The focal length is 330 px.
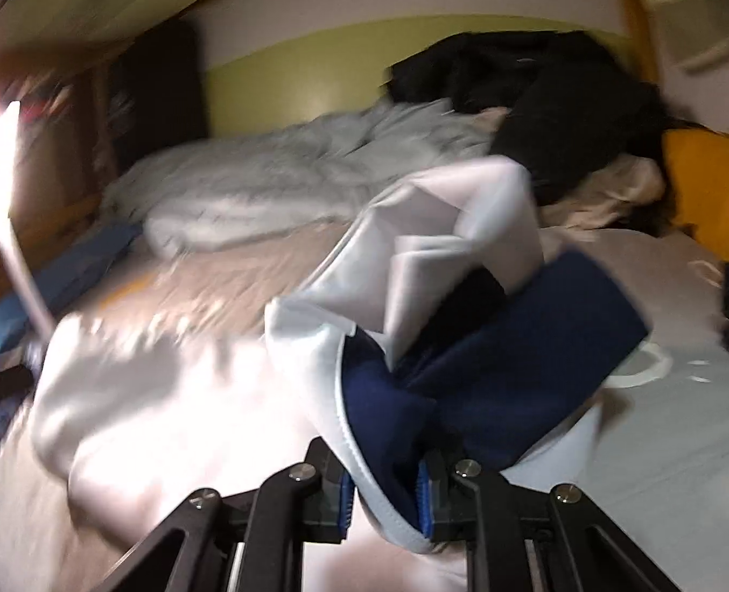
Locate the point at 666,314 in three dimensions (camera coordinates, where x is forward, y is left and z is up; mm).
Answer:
(244, -324, -12)

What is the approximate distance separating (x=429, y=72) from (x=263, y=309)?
67.6 cm

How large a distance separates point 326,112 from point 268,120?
197mm

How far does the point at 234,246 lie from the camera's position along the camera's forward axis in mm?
665

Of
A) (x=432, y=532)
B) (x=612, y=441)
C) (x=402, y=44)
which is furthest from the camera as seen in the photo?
(x=402, y=44)

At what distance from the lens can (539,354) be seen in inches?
5.21

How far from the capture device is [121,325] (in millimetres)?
450

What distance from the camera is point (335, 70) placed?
0.83 m

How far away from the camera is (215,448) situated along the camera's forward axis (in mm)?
196

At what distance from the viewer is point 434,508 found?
0.06 m

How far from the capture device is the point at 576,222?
490 millimetres

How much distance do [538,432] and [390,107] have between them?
0.90 m

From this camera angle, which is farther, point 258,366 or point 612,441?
point 258,366

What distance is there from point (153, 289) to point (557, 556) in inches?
27.47

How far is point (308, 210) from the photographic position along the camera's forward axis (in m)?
0.66

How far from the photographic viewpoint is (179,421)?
0.703 ft

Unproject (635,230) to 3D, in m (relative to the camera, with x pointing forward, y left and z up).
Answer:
(0.459, -0.507, 0.139)

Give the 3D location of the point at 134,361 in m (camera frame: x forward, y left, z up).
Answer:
(0.240, 0.208, -0.053)

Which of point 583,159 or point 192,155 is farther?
point 192,155

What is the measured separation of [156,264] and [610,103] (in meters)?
1.06

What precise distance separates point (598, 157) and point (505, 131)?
18.2cm

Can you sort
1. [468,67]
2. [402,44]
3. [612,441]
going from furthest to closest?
[402,44] > [468,67] > [612,441]

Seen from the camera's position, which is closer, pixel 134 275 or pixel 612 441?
pixel 612 441
